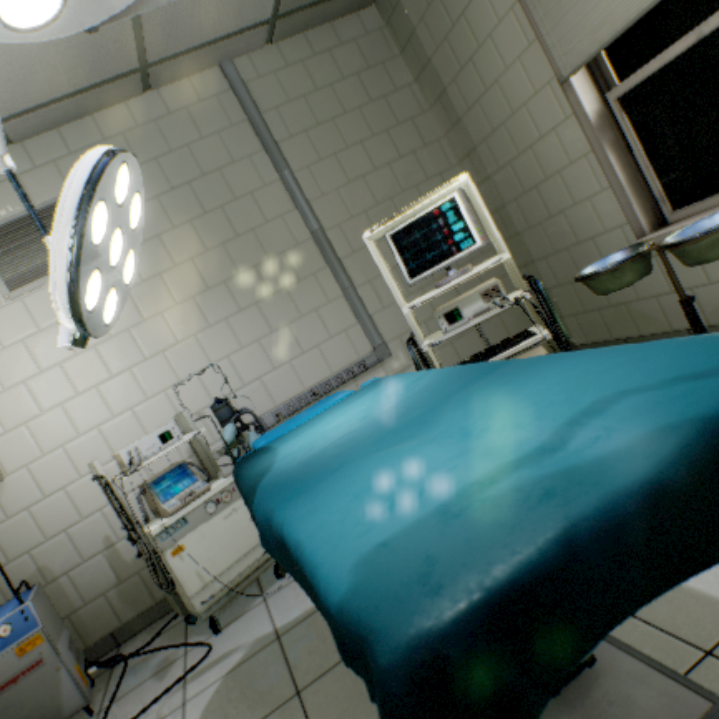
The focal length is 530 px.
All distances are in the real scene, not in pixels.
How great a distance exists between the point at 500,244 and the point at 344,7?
276cm

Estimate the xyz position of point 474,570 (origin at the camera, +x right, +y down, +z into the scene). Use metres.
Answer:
(0.12, 0.23, 0.57)

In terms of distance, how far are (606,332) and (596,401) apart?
3505mm

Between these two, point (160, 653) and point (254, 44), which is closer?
point (160, 653)

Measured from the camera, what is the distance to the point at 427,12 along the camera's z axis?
394 centimetres

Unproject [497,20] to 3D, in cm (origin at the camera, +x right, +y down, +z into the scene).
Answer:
(87, -215, 347)

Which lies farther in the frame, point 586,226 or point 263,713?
point 586,226

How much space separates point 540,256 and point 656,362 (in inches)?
140

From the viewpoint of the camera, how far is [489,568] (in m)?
0.57

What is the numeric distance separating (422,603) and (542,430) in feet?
1.28

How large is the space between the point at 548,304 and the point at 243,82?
294cm

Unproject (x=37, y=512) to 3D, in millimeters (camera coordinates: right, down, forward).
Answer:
(-2127, 1007, 3366)

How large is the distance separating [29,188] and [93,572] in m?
2.63

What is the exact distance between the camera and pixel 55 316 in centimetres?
349

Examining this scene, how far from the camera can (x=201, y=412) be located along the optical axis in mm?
3732

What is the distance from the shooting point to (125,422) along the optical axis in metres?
3.57

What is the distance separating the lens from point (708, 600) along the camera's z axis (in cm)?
156

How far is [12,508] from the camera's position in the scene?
332 cm

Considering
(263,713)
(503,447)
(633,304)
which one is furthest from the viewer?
(633,304)

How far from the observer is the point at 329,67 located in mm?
4222

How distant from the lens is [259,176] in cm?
399

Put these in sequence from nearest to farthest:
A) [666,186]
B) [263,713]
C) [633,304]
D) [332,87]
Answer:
1. [263,713]
2. [666,186]
3. [633,304]
4. [332,87]

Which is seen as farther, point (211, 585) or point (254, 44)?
point (254, 44)
